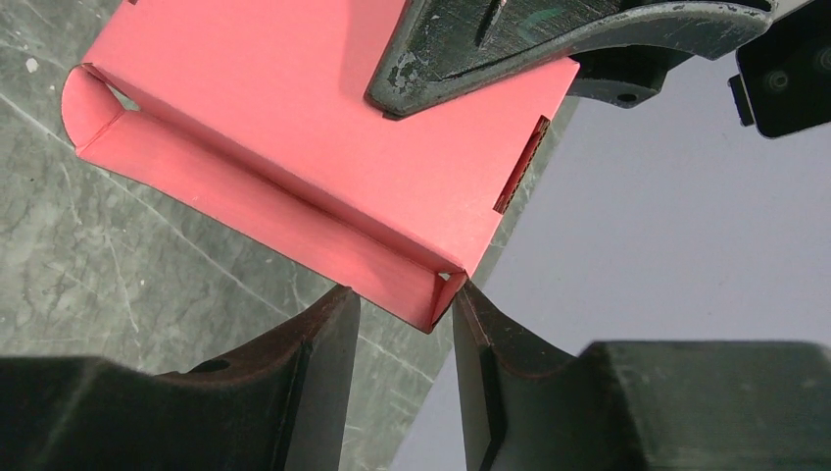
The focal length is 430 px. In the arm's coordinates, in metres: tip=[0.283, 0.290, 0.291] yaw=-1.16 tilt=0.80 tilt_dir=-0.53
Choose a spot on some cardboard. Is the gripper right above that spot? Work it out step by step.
Cardboard: at (365, 191)
Going straight down, the gripper lands at: (406, 286)
Gap right in the picture ≈ -0.014 m
Gap up in the picture ≈ 0.038 m
Picture right, in the arm's axes = (cos(yaw), sin(yaw)) = (cos(-1.16), sin(-1.16)) = (0.399, -0.917)
Picture up, in the arm's axes = (-sin(yaw), cos(yaw)) = (0.917, 0.399)
Move = gap right × picture right + gap up × picture up = -0.014 × (0.399, -0.917) + 0.038 × (0.917, 0.399) = (0.029, 0.028) m
Target = tip + move = (0.283, 0.290) + (0.029, 0.028) = (0.312, 0.318) m
Distance to move = √(0.029² + 0.028²) = 0.040 m
Lined up (within 0.02 m)? 0.040 ≥ 0.02, so no
